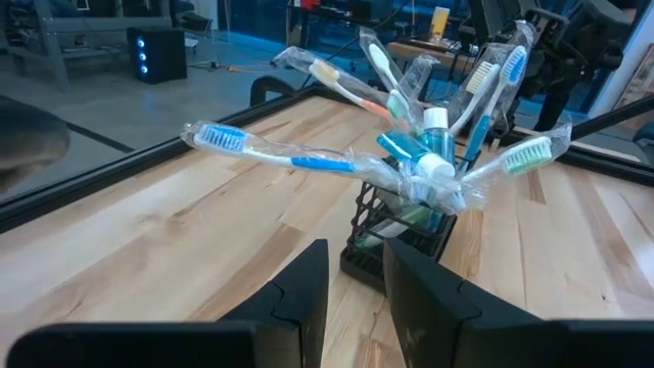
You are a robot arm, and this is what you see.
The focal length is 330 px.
Is my hand nearer to the basket near (362, 267) or to the white cap near (434, 168)?
A. the white cap B. the basket
Answer: A.
Would moving the gripper 16 centimetres in its pointing direction leave it still before the blue toothbrush near (514, 65)?
A. No B. Yes
Answer: B.
Along the gripper's own up/down axis, how far is the blue toothbrush near (514, 65) from the gripper's pointing line?
A. up by 5.7 centimetres B. down by 5.7 centimetres
Answer: A.
Sideways adjustment for the blue toothbrush near (514, 65)?
A. right by 15.5 centimetres B. left by 15.5 centimetres
Answer: A.
